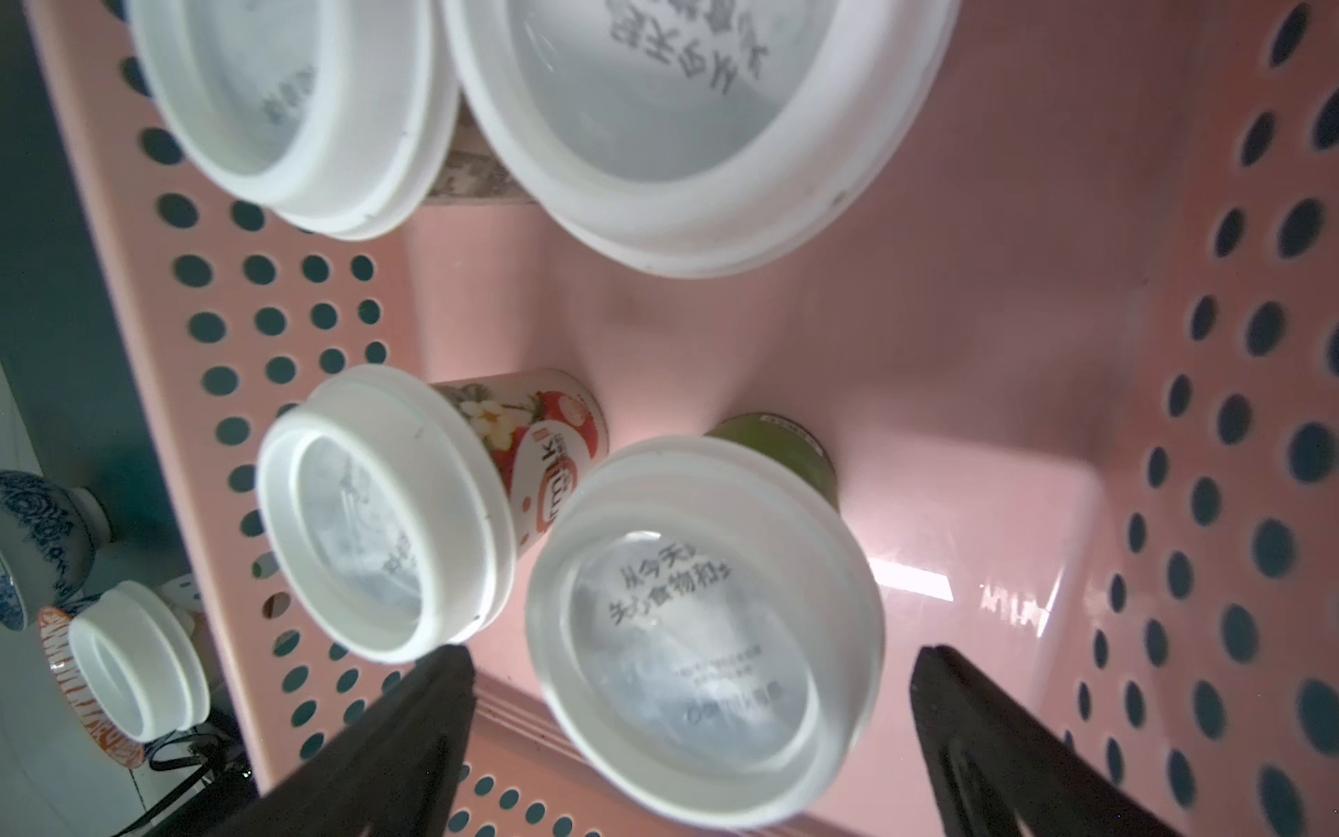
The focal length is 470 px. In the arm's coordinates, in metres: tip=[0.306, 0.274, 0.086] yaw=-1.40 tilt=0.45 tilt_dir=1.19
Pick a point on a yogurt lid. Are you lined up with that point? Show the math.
Yogurt lid: pixel (704, 612)
Where the gripper would land: (686, 676)
Error right in the image ≈ 0.005 m
Error up in the image ≈ 0.017 m
Image right, in the arm's axes = (cos(yaw), sin(yaw)) = (cos(-1.40), sin(-1.40)) = (0.170, -0.985)
Image up, in the arm's axes = (-sin(yaw), cos(yaw)) = (0.985, 0.170)
Move = error right × image right + error up × image up = 0.005 × (0.170, -0.985) + 0.017 × (0.985, 0.170) = (0.018, -0.002) m
New position = tip + move = (0.306, 0.274) + (0.018, -0.002) = (0.324, 0.272) m
Length of the move = √(0.018² + (-0.002)²) = 0.018 m
Lined up (within 0.02 m)? 0.018 < 0.02, so yes
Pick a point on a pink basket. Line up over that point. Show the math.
Pink basket: pixel (1048, 341)
Where the gripper would land: (686, 676)
Error right in the image ≈ 0.068 m
Error up in the image ≈ 0.059 m
Image right, in the arm's axes = (cos(yaw), sin(yaw)) = (cos(-1.40), sin(-1.40)) = (0.170, -0.985)
Image up, in the arm's axes = (-sin(yaw), cos(yaw)) = (0.985, 0.170)
Move = error right × image right + error up × image up = 0.068 × (0.170, -0.985) + 0.059 × (0.985, 0.170) = (0.070, -0.057) m
New position = tip + move = (0.306, 0.274) + (0.070, -0.057) = (0.376, 0.217) m
Length of the move = √(0.070² + (-0.057)²) = 0.090 m
Lined up before moving (within 0.02 m)? 0.090 ≥ 0.02, so no
